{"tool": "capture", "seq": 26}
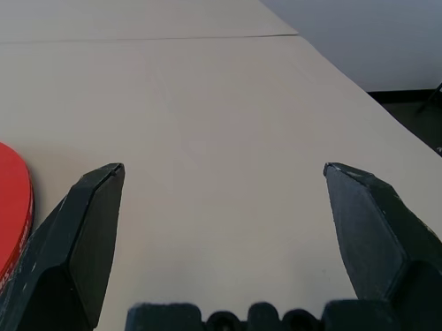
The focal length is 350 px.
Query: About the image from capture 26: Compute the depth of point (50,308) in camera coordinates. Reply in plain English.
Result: Estimated at 7.1 centimetres.
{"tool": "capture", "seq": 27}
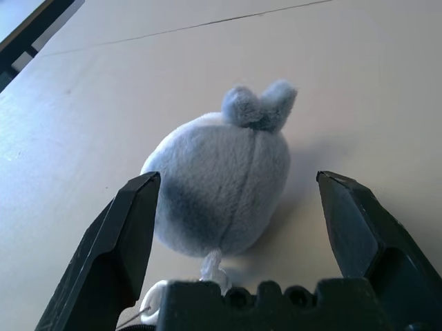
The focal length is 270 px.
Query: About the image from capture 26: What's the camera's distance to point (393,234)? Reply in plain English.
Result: Point (393,234) sits about 8.5 centimetres away.
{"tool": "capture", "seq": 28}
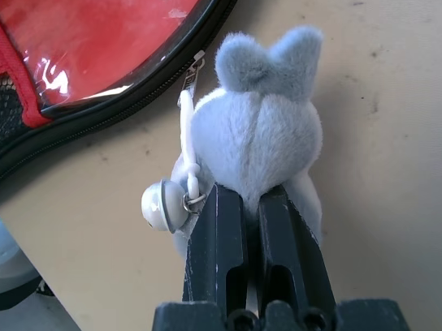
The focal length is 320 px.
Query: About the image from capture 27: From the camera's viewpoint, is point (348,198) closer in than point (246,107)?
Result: Yes
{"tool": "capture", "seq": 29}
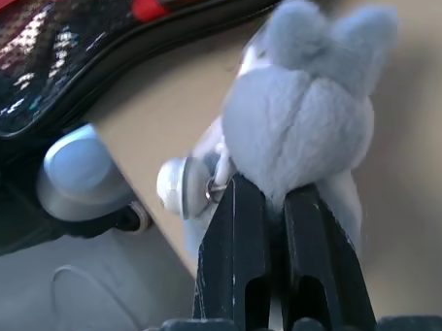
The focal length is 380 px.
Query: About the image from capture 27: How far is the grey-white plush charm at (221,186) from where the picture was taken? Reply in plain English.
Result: That's 13.0 centimetres.
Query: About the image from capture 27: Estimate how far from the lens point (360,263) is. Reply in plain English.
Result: I'd say 8.3 centimetres.
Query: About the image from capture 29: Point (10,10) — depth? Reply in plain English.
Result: Estimated at 20.4 centimetres.
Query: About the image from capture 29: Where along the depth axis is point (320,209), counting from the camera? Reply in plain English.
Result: I'd estimate 9.2 centimetres.
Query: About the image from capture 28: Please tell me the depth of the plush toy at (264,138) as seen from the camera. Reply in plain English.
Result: It's about 9.7 centimetres away.
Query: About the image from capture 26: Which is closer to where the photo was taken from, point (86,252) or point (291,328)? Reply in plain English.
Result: That's point (291,328).
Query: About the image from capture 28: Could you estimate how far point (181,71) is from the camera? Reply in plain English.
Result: It's about 16.1 centimetres away.
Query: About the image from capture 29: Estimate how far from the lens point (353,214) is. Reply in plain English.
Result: It's about 10.9 centimetres away.
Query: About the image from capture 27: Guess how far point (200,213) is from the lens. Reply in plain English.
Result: 13.4 centimetres.
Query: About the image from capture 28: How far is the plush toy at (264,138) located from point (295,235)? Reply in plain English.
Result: About 3.0 centimetres.
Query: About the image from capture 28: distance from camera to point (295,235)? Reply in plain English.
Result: Depth: 8.4 centimetres.
